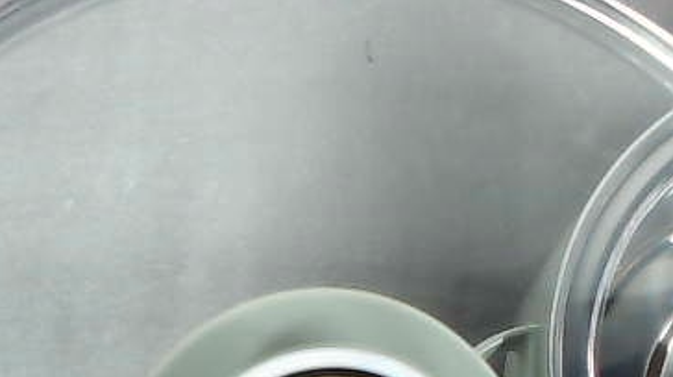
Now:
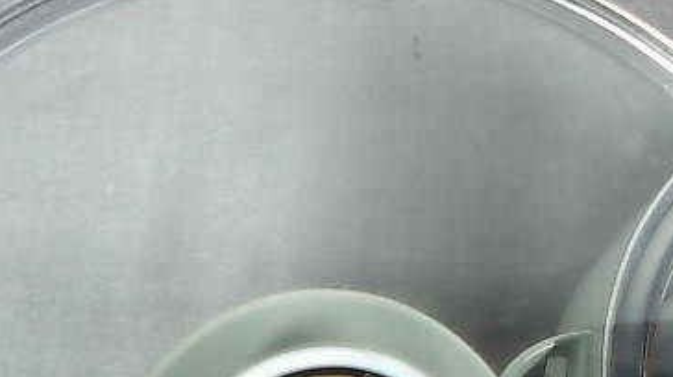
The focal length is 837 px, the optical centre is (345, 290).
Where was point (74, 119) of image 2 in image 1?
[31, 136]
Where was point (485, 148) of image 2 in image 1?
[440, 147]
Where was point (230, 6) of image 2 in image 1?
[182, 17]
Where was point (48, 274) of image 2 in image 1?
[11, 292]
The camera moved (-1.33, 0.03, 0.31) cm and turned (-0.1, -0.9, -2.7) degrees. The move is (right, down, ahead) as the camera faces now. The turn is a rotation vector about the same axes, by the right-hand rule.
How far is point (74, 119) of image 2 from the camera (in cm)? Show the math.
Same point in image 1: (31, 136)
Lens distortion: small
With the camera's turn undone = (31, 136) rotated by (0.1, 0.9, 2.7) degrees = (53, 121)
Disparity in x = 53 − 74 = -21 px
Pixels from centre = 53 − 345 = -292 px
Depth = (focal length × move right − pixels from centre × move ahead) / disparity = (837 × (-1.33) − (-292) × 0.31) / (-21) = (-1113.21 − (-90.52)) / (-21) = -1022.69 / (-21) = 48.7 cm
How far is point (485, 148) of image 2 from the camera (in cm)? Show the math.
Same point in image 1: (440, 147)
Lens distortion: small
With the camera's turn undone = (440, 147) rotated by (0.1, 0.9, 2.7) degrees = (460, 150)
Disparity in x = 460 − 485 = -25 px
Pixels from centre = 460 − 345 = 115 px
Depth = (focal length × move right − pixels from centre × move ahead) / disparity = (837 × (-1.33) − 115 × 0.31) / (-25) = (-1113.21 − 35.65) / (-25) = -1148.86 / (-25) = 46.0 cm
